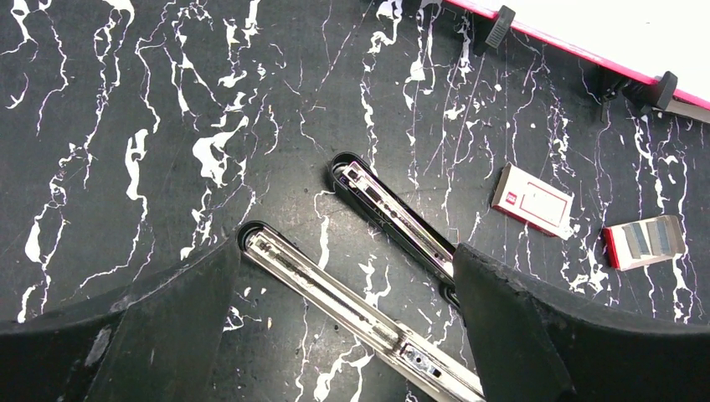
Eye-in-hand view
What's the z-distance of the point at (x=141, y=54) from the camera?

27.2 cm

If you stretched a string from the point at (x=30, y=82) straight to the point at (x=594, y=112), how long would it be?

48.0 cm

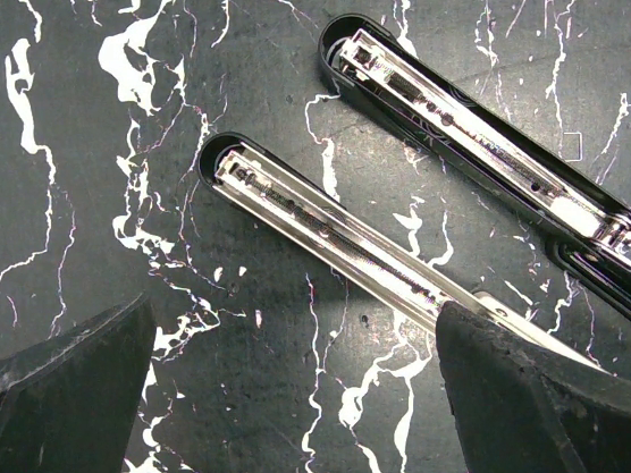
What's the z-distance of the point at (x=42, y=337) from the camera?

23.9 cm

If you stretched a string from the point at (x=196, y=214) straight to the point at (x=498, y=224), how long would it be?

14.1 cm

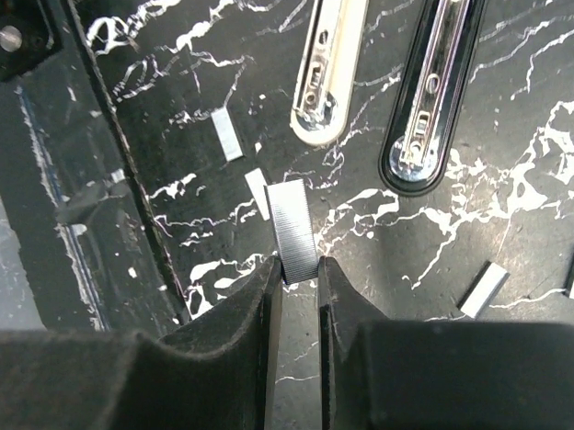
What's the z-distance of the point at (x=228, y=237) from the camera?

28.9 cm

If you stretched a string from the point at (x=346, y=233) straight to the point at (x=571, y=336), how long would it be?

23.1 cm

